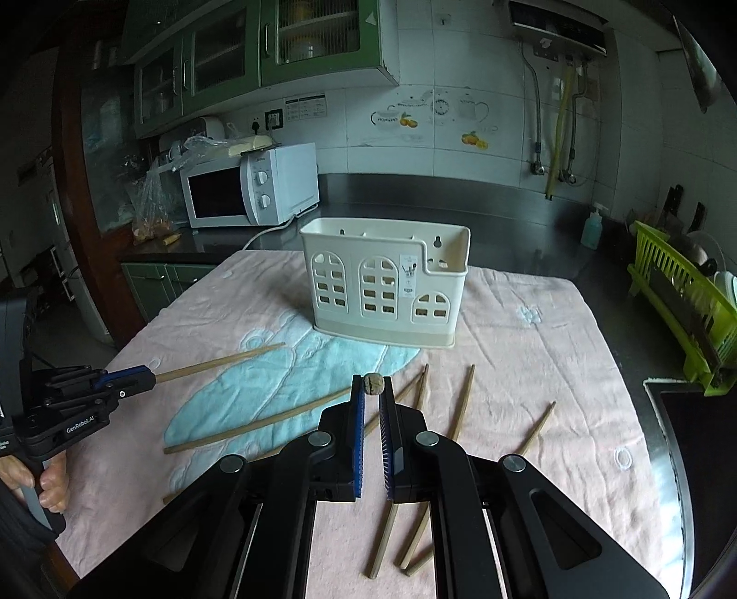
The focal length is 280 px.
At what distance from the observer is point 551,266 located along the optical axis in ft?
1.954

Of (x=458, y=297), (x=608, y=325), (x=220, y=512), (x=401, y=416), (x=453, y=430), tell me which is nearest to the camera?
(x=220, y=512)

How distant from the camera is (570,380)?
0.287 meters

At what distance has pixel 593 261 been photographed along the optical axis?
64.0 cm

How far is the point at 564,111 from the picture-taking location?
60.3cm

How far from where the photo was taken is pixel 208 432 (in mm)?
252

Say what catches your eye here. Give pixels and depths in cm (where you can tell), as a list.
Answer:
- dark steel counter (506, 203): 90.1 cm
- white microwave (249, 186): 73.5 cm
- lime-green dish rack (681, 300)

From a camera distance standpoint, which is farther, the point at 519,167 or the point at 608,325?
the point at 519,167

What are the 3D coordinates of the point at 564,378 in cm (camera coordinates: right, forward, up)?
(25.2, 29.1, -8.2)

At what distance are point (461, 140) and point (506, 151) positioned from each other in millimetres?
170

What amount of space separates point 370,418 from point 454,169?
0.952m

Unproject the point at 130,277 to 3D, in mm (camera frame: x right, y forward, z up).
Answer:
(-1027, 903, 159)

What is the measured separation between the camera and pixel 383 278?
315mm

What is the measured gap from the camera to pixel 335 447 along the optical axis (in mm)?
70

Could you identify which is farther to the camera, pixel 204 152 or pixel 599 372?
pixel 204 152

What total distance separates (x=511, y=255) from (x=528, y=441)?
20.87 inches

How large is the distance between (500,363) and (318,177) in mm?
1003

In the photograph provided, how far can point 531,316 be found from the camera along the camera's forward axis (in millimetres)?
401
